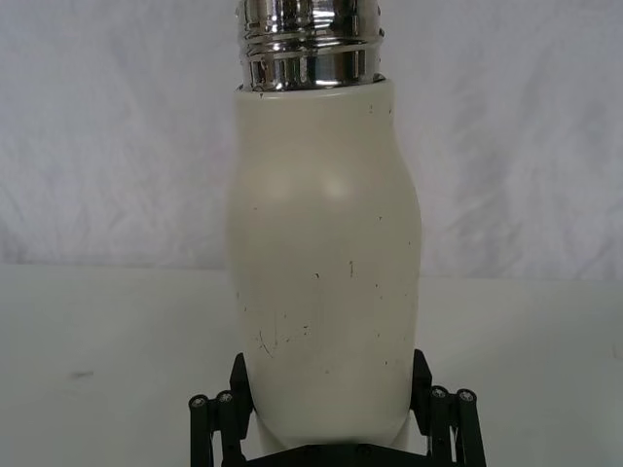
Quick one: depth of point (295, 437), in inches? The depth is 5.5 inches.
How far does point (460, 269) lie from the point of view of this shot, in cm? That's 45.0 centimeters.
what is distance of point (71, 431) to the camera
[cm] Close to 25.2 centimeters.
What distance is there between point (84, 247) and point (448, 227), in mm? About 487 millimeters apart.
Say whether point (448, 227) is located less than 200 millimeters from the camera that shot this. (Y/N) N
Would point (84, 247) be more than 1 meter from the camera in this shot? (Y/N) N
